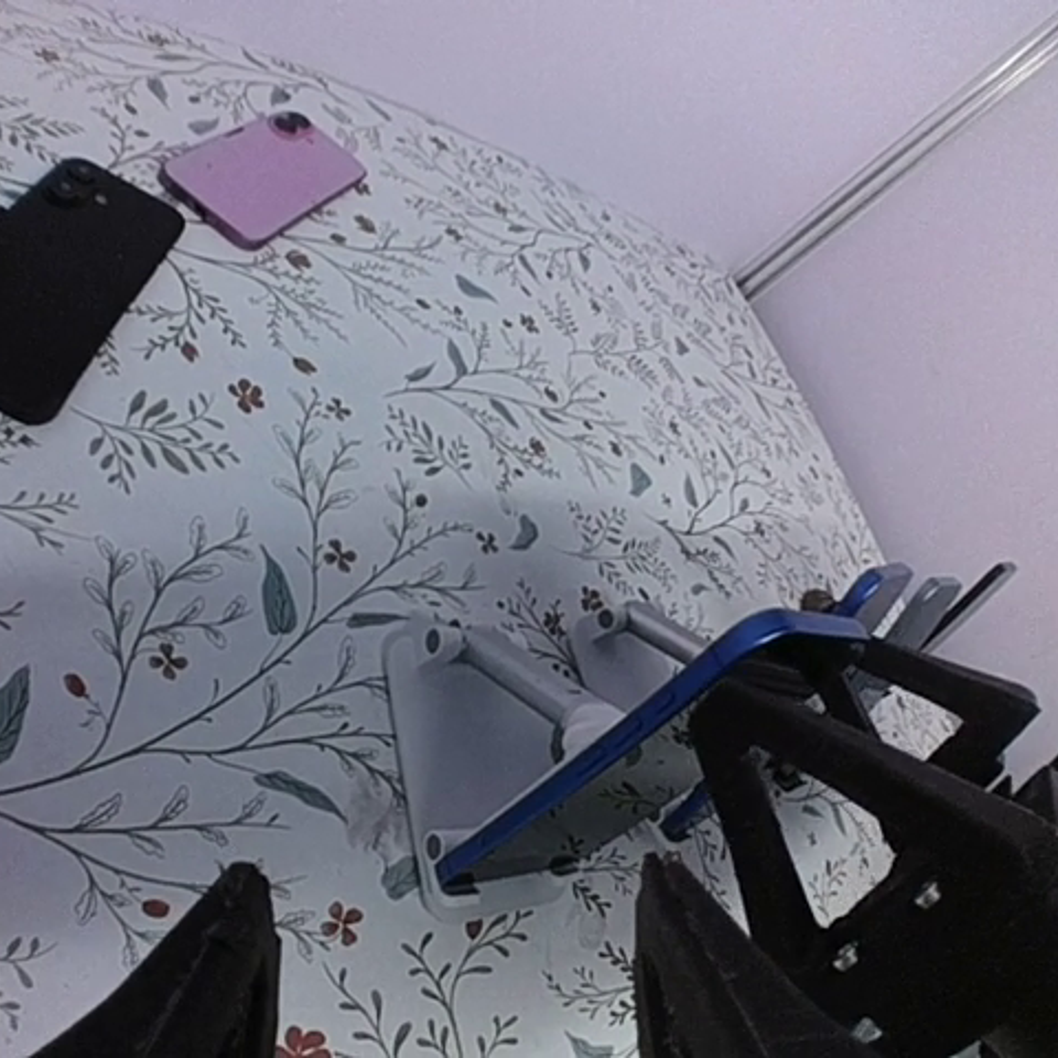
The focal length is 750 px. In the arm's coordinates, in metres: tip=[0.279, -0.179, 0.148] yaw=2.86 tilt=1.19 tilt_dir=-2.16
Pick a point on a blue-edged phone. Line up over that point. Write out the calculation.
Blue-edged phone: pixel (541, 832)
Going straight down, the gripper lands at: (161, 933)
Gap right in the image ≈ 0.094 m
Gap up in the image ≈ 0.039 m
Image right, in the arm's axes = (cos(yaw), sin(yaw)) = (cos(2.86), sin(2.86)) = (-0.961, 0.278)
Image up, in the arm's axes = (-sin(yaw), cos(yaw)) = (-0.278, -0.961)
Move = gap right · image right + gap up · image up = 0.094 · (-0.961, 0.278) + 0.039 · (-0.278, -0.961) = (-0.101, -0.011) m
Target = tip + move = (0.279, -0.179) + (-0.101, -0.011) = (0.178, -0.190) m
Distance to move = √((-0.101)² + (-0.011)²) = 0.102 m
Lined up before the move (within 0.02 m)? 0.102 ≥ 0.02, so no
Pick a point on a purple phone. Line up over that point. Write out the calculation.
Purple phone: pixel (256, 177)
Going straight down, the gripper lands at: (161, 933)
Gap right in the image ≈ -0.040 m, after correcting for the viewing angle (in raw pixels, the point is right of the landing spot)
Gap up in the image ≈ 0.360 m
Image right, in the arm's axes = (cos(yaw), sin(yaw)) = (cos(2.86), sin(2.86)) = (-0.961, 0.278)
Image up, in the arm's axes = (-sin(yaw), cos(yaw)) = (-0.278, -0.961)
Move = gap right · image right + gap up · image up = -0.040 · (-0.961, 0.278) + 0.360 · (-0.278, -0.961) = (-0.062, -0.357) m
Target = tip + move = (0.279, -0.179) + (-0.062, -0.357) = (0.217, -0.536) m
Distance to move = √((-0.062)² + (-0.357)²) = 0.362 m
Lined up before the move (within 0.02 m)? 0.362 ≥ 0.02, so no
